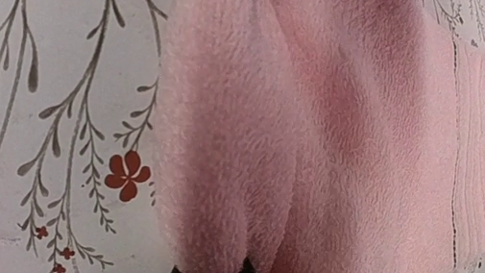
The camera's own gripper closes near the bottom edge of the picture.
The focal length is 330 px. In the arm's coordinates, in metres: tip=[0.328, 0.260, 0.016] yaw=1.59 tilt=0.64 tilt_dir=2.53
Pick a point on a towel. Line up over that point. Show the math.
Towel: pixel (370, 124)
Where the gripper would land: (202, 259)
Offset right in the image ~ 0.067 m
Offset up in the image ~ 0.043 m
Image right, in the arm's axes = (cos(yaw), sin(yaw)) = (cos(1.59), sin(1.59)) = (-0.019, 1.000)
Image up, in the arm's axes = (-sin(yaw), cos(yaw)) = (-1.000, -0.019)
Move = offset right * image right + offset up * image up = 0.067 * (-0.019, 1.000) + 0.043 * (-1.000, -0.019) = (-0.044, 0.066) m
Target = tip + move = (0.328, 0.260) + (-0.044, 0.066) = (0.284, 0.326) m
Length of the move = sqrt((-0.044)**2 + 0.066**2) = 0.079 m
Lined up to begin with (within 0.02 m)? 0.079 >= 0.02, so no
